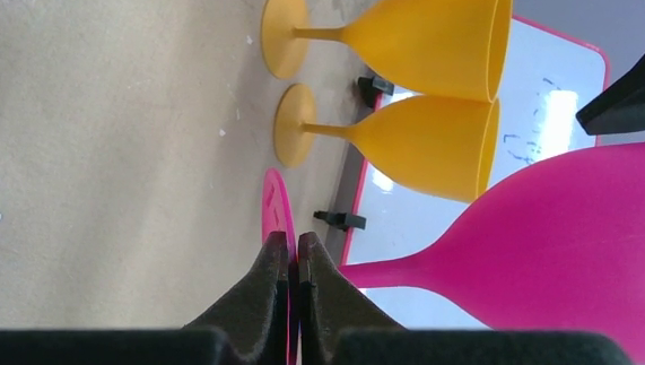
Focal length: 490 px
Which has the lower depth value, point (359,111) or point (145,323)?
point (145,323)
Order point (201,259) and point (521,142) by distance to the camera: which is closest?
Should be point (201,259).
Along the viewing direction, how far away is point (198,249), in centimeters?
Point (198,249) sits about 34.5 cm away.
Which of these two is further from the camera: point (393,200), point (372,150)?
My answer is point (393,200).
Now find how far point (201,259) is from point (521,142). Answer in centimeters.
I get 42.0 cm.
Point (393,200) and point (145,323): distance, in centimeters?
About 31.1 cm apart.
